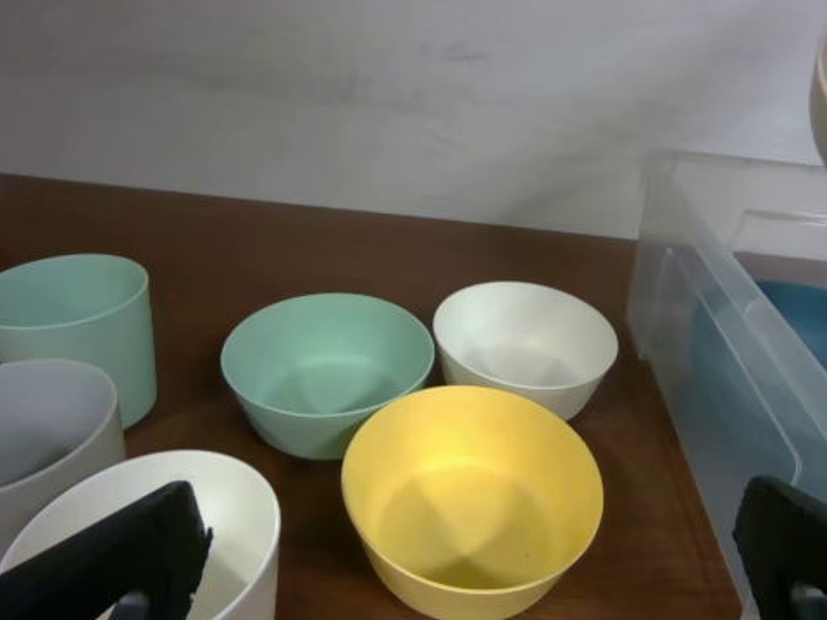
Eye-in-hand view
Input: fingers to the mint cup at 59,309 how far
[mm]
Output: 322
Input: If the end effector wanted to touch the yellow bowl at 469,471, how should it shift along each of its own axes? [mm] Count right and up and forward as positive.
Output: (-4, -142, 167)
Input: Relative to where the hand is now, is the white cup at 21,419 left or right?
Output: left
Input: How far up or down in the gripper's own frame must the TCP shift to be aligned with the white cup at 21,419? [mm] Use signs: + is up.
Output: -75
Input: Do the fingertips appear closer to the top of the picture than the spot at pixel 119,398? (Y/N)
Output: N
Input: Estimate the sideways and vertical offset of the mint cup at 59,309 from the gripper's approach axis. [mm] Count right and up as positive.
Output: (-236, -64)
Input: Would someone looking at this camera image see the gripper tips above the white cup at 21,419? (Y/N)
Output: N
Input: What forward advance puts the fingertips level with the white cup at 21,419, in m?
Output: 0.123
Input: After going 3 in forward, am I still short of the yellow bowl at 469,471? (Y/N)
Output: Y
